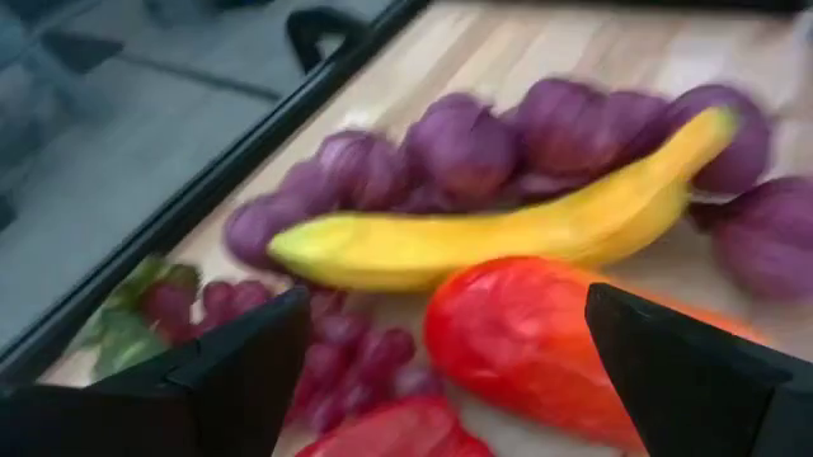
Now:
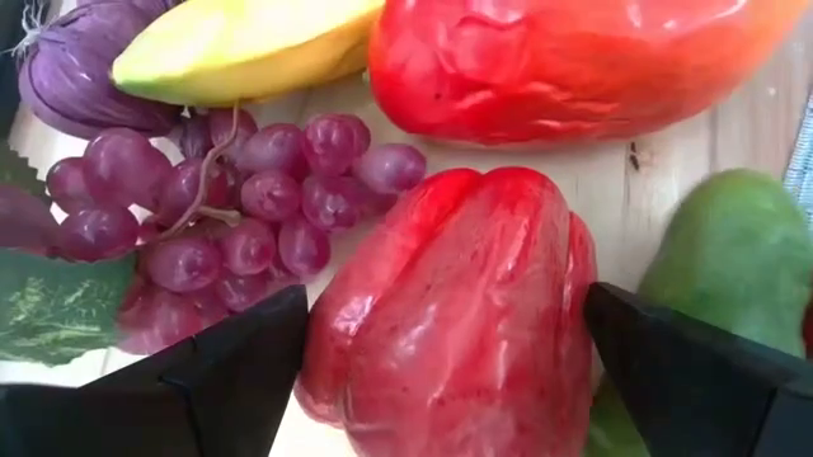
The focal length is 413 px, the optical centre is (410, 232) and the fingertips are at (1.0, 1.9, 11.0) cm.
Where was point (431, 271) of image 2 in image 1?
out of view
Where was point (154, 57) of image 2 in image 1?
[298, 244]
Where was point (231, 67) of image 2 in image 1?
[341, 268]
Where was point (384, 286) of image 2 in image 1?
out of view
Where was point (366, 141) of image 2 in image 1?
[406, 355]
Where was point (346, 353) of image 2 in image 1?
out of view
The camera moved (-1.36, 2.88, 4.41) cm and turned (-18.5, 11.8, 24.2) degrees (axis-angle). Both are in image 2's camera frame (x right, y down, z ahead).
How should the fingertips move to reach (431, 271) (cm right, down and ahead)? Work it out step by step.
Same point in image 1: out of view, so can't triangulate
Estimated depth: about 9.3 cm
Right of the camera = (x - centre x) * depth / focal length = (431 - 410) * 9.3 / 413 = 0.5 cm
Down from the camera = (y - centre y) * depth / focal length = (271 - 232) * 9.3 / 413 = 0.9 cm
Offset = (right, down, depth) - fingertips = (0.5, 0.9, 9.3) - (1.0, 1.9, 11.0) = (-0.5, -1.0, -1.7) cm
Between the fingers? maybe
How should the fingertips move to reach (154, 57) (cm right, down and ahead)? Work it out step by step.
Same point in image 1: (298, 244)
Lens distortion: small
Without the rotation = (298, 244) rotated by (18.5, -11.8, -24.2) degrees = (185, 177)
Shift in y = 177 - 57 = 120 px
Pixels from centre = 177 - 232 = -55 px
Depth = (focal length * move down - pixels from centre * move ahead) / shift = (413 * 2.88 - (-55) * 4.41) / 120 = (1189.44 - (-242.55)) / 120 = 1431.99 / 120 = 11.9 cm
Right of the camera = (x - centre x) * depth / focal length = (154 - 410) * 11.9 / 413 = -7.4 cm
Down from the camera = (y - centre y) * depth / focal length = (57 - 232) * 11.9 / 413 = -5.0 cm
Offset = (right, down, depth) - fingertips = (-7.4, -5.0, 11.9) - (1.0, 1.9, 11.0) = (-8.4, -6.9, 0.9) cm
Between the fingers? no
